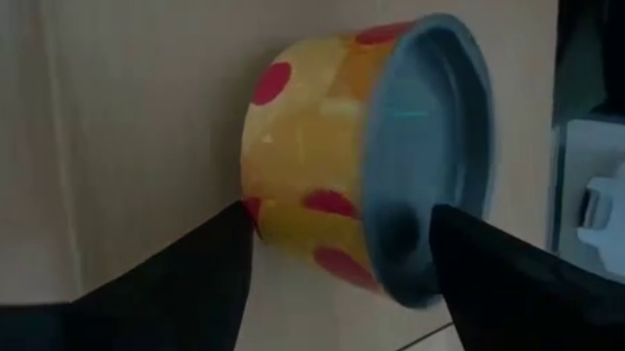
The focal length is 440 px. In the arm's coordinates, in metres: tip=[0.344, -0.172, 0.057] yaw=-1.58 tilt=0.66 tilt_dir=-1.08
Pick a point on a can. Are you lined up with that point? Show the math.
Can: pixel (369, 134)
Going straight down, the gripper lands at: (351, 229)
Offset right in the picture: about -0.013 m (measured parallel to the ground, though from here the point appears right of the landing spot)
Offset up in the picture: about 0.024 m
Picture right, in the arm's axes = (cos(yaw), sin(yaw)) = (cos(-1.58), sin(-1.58)) = (-0.009, -1.000)
Picture up, in the arm's axes = (-sin(yaw), cos(yaw)) = (1.000, -0.009)
Move = offset right * picture right + offset up * picture up = -0.013 * (-0.009, -1.000) + 0.024 * (1.000, -0.009) = (0.024, 0.013) m
Target = tip + move = (0.344, -0.172) + (0.024, 0.013) = (0.368, -0.159) m
Length of the move = sqrt(0.024^2 + 0.013^2) = 0.027 m
Lined up (within 0.02 m)? 0.027 >= 0.02, so no
